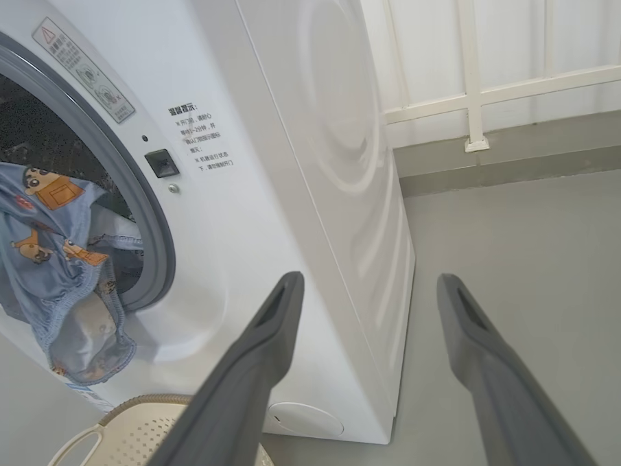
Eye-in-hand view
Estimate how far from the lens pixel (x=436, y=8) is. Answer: 62.2 cm
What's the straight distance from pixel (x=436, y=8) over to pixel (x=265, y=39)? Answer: 58.9 cm
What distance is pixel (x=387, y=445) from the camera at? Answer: 41.2 cm
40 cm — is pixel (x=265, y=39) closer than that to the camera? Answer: Yes
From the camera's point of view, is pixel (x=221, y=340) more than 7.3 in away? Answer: Yes
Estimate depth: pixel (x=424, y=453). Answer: 38.8 cm
